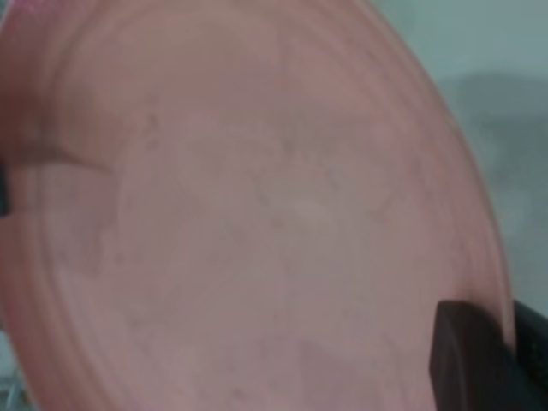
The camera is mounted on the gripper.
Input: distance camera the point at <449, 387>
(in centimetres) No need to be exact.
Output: I'd estimate 10 centimetres.
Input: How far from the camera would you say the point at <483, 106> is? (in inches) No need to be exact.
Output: Depth: 9 inches.
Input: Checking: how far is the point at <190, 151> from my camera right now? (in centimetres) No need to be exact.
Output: I'd say 19 centimetres.
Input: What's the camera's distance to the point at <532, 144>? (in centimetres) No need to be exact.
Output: Somewhere near 21 centimetres.
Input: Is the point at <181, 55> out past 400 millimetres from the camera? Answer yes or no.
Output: no
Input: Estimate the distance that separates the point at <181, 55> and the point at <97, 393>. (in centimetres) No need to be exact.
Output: They're about 16 centimetres apart.
